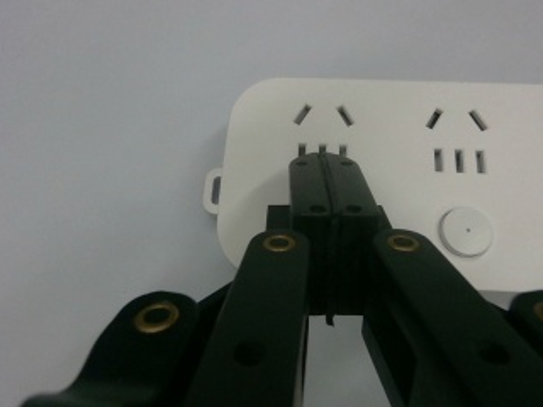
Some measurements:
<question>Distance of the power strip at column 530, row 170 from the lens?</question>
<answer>roughly 10.6 centimetres</answer>
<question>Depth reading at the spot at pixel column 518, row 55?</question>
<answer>roughly 15.2 centimetres</answer>
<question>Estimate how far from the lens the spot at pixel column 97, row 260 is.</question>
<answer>roughly 14.2 centimetres</answer>
